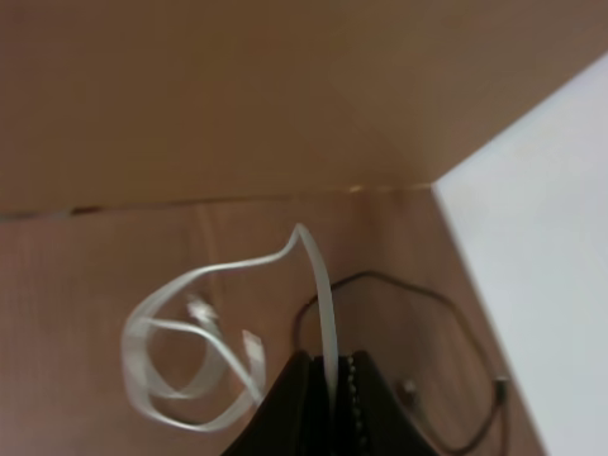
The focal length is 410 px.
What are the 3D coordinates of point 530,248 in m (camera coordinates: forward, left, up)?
(0.474, -0.271, -0.025)

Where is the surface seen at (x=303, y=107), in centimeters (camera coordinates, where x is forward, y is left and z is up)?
(33.0, 0.0, 9.7)

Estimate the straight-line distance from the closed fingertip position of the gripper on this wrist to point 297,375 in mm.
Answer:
18

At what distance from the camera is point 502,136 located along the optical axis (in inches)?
19.32

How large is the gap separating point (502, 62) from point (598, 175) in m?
0.168

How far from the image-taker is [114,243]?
37.9cm

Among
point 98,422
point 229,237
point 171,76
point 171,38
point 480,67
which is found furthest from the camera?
point 229,237

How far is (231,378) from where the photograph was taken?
14.68 inches

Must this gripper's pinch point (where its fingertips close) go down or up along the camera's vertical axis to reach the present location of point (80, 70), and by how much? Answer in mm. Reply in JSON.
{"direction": "up", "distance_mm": 122}

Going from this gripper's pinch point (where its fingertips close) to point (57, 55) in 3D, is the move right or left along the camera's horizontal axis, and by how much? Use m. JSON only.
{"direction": "left", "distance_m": 0.136}

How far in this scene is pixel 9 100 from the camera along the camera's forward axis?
0.805 feet

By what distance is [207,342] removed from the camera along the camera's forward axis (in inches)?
14.83

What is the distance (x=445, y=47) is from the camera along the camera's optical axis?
307mm

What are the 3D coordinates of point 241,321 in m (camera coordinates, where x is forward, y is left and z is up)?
(0.398, 0.059, -0.089)

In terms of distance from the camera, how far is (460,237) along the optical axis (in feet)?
1.845

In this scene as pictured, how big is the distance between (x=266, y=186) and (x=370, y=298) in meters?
0.172

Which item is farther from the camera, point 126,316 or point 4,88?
point 126,316

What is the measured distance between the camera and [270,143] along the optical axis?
36.8 cm

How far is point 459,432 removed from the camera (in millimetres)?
445

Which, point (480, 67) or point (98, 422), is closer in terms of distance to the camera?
point (98, 422)

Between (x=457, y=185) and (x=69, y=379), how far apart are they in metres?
0.489

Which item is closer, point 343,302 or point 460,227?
point 343,302

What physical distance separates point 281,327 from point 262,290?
0.041 meters

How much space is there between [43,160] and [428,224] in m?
0.442

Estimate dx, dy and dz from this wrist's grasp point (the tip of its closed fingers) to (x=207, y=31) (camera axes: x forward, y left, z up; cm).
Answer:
(14.1, 6.0, 14.5)

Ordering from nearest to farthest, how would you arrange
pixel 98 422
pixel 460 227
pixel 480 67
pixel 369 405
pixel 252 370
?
pixel 369 405 < pixel 98 422 < pixel 480 67 < pixel 252 370 < pixel 460 227

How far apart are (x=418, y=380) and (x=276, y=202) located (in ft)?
0.840
